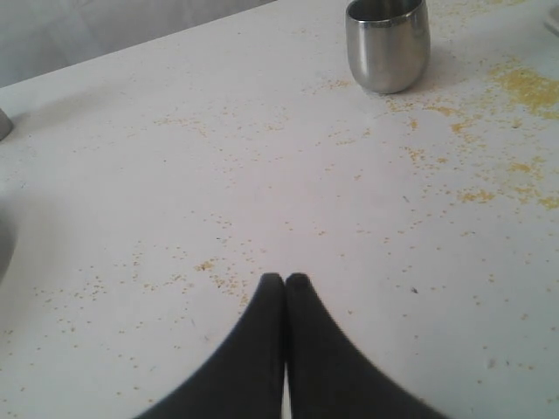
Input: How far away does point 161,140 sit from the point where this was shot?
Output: Approximately 45.3 centimetres
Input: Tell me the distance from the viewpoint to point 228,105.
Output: Approximately 47.2 centimetres
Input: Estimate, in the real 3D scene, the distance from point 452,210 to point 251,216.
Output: Approximately 14.5 centimetres
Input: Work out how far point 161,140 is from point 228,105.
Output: Approximately 8.2 centimetres
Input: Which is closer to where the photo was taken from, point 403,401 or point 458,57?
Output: Point 403,401
